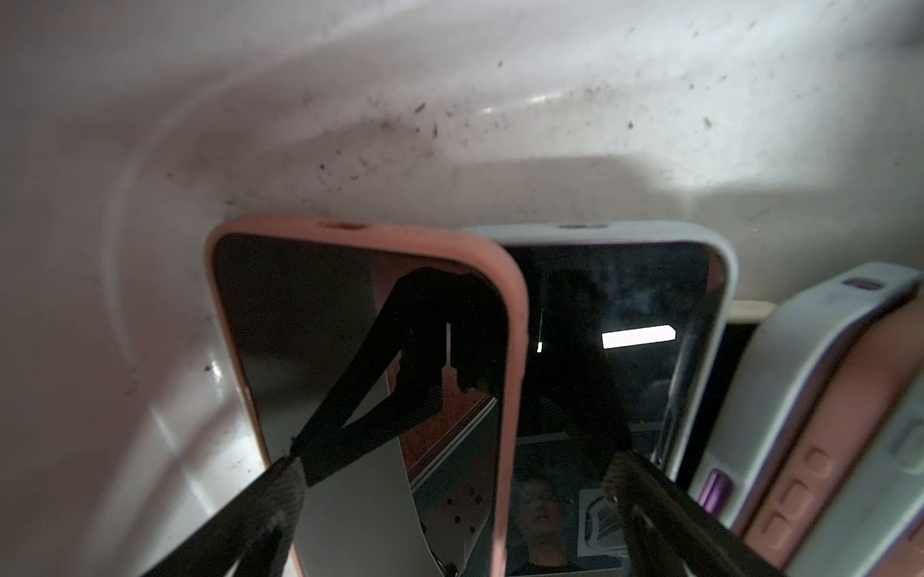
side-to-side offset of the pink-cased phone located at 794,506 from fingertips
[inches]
Roughly 3.8 in right.
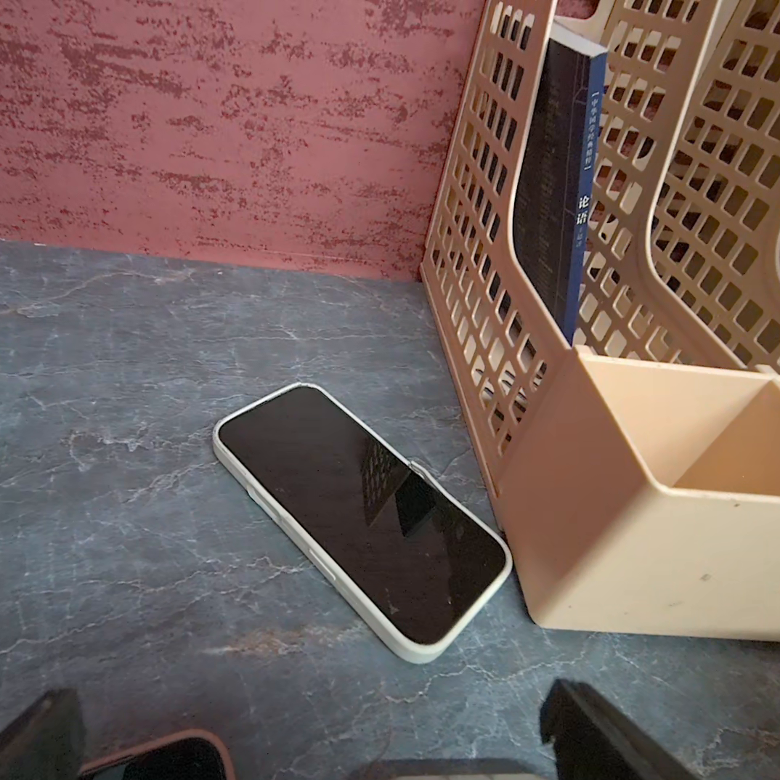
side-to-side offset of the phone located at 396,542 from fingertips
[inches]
Roughly 1.5 in right.
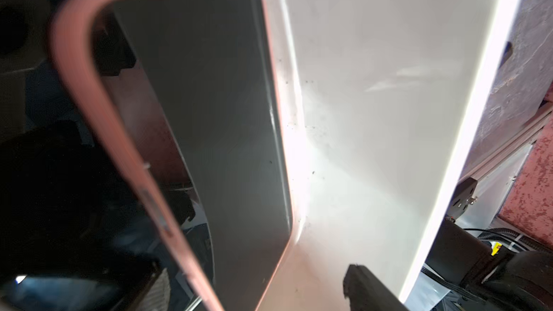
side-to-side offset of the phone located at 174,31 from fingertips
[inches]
Roughly 0.9 in left.
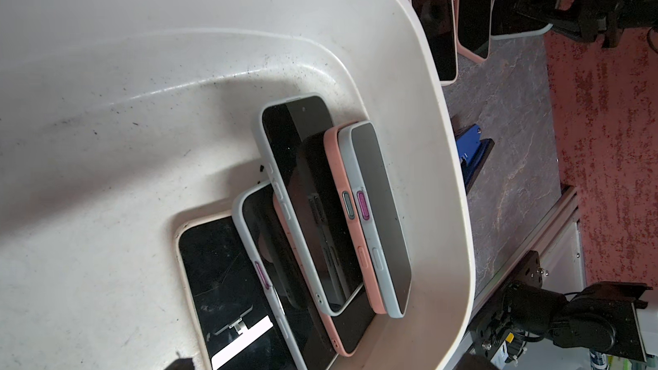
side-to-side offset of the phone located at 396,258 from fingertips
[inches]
Roughly 2.4 in right.
